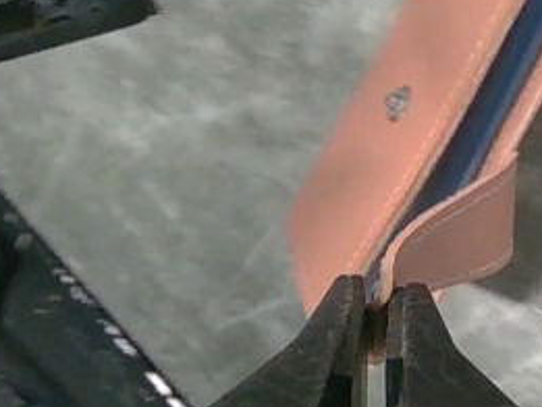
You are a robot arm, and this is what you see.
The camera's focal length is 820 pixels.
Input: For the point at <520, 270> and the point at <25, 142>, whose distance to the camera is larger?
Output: the point at <25, 142>
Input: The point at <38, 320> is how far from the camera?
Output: 36.2 cm
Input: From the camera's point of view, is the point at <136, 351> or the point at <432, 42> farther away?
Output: the point at <136, 351>
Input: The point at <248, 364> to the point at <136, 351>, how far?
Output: 5.6 cm
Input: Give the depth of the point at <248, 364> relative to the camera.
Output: 28.7 cm
